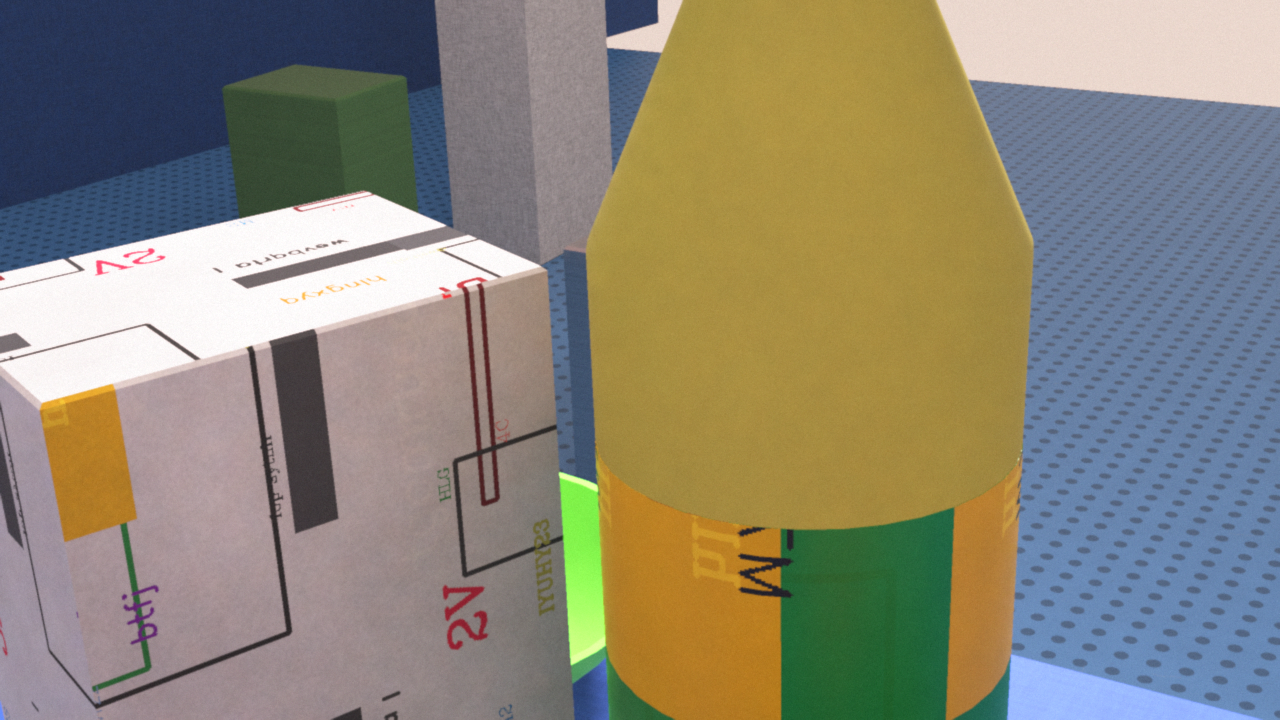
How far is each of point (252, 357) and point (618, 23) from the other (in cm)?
516.4

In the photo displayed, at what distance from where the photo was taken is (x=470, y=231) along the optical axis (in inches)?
130.07

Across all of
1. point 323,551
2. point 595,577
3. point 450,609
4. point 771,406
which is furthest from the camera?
point 595,577

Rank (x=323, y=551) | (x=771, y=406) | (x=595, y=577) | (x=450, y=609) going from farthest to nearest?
(x=595, y=577)
(x=450, y=609)
(x=323, y=551)
(x=771, y=406)

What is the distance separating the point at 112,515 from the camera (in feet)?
0.838

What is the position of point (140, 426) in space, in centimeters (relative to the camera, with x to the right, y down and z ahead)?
(-7.6, 1.0, 25.4)

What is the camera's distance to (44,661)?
28.4 centimetres

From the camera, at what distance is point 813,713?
27.7 centimetres

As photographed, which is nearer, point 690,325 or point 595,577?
point 690,325

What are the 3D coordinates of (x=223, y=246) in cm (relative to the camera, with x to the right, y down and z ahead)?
(-7.8, -2.1, 31.0)

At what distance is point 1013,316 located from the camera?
26.8cm

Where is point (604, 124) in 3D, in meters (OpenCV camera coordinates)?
(-0.072, -0.476, 3.359)

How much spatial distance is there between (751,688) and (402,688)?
0.066 metres

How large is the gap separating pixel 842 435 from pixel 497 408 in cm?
6.8

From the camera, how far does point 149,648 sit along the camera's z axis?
266mm

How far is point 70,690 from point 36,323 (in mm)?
61

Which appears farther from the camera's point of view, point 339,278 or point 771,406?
point 339,278

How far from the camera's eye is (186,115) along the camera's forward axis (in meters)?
4.086

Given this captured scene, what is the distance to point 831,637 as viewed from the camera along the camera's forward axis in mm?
271

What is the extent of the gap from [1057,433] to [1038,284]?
2.133ft

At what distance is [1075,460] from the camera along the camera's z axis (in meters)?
2.378

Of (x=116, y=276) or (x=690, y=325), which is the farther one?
(x=116, y=276)
